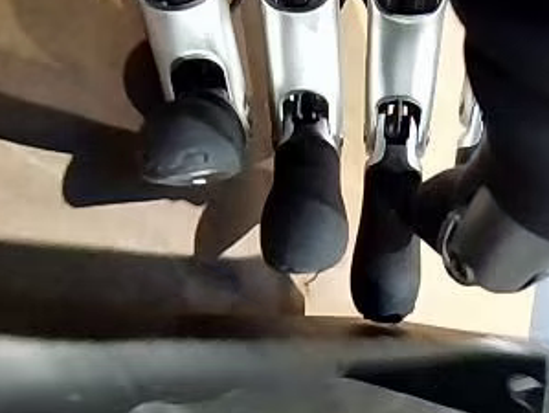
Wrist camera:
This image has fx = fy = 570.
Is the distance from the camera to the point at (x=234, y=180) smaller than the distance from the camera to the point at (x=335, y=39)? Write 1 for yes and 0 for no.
0
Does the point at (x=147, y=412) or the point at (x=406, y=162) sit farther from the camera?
point at (x=406, y=162)
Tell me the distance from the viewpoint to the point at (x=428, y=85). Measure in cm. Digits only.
14.6
